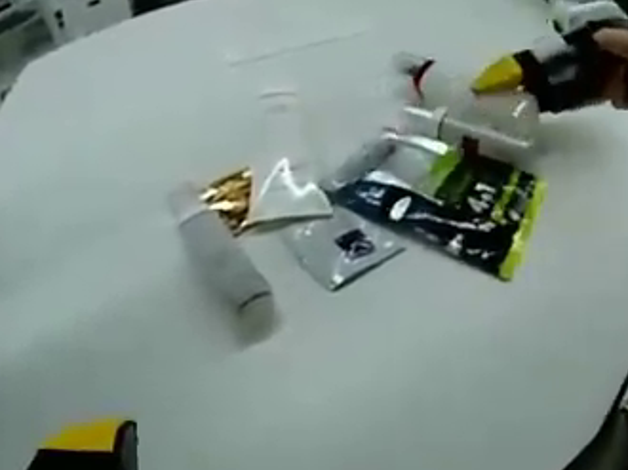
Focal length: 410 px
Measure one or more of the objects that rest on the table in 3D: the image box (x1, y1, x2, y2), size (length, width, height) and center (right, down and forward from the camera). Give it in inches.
- white plastic bottle: [169, 185, 276, 341], [4.6, 1.2, 1.1], [-2.6, 0.6, 10.3] in

